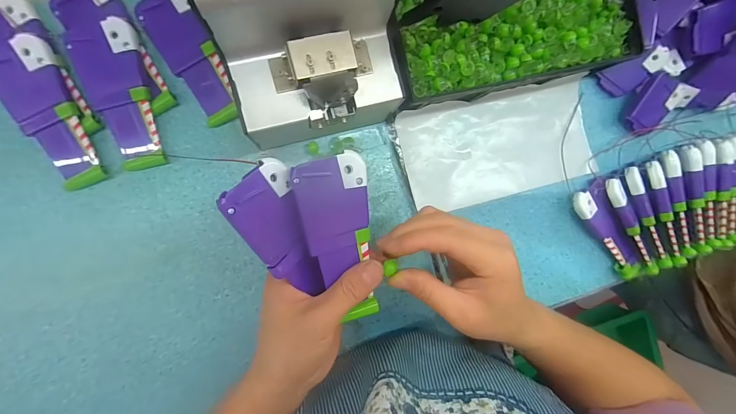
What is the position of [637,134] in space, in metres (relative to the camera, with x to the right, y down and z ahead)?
(0.307, -0.083, 0.375)

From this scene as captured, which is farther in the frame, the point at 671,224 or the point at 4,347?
the point at 671,224

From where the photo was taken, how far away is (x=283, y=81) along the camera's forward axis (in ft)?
0.786

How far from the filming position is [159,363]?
30.3 cm

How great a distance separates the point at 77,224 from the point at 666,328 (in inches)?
39.73

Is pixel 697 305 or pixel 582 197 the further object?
pixel 697 305

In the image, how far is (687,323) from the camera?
2.134 feet

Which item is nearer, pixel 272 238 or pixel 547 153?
pixel 272 238

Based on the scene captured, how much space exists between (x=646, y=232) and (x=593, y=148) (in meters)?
0.107

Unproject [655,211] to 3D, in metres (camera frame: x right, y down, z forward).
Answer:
(0.309, 0.004, 0.354)

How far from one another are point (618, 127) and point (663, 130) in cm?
5.0

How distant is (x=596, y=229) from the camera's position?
0.364 metres

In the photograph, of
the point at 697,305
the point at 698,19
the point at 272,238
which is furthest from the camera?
the point at 697,305

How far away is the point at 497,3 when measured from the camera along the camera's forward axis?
8.28 inches

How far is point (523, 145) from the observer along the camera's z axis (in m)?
0.360

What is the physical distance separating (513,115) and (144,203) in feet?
1.238

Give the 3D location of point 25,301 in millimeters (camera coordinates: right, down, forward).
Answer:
(-306, 84, 294)

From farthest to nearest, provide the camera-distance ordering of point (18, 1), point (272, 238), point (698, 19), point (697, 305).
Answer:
point (697, 305), point (698, 19), point (18, 1), point (272, 238)

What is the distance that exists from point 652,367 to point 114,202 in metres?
0.533

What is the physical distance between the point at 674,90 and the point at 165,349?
58.2 cm

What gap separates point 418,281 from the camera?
0.229 metres

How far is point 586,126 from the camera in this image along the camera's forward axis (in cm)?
37.7

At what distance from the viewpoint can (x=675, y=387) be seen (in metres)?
0.313
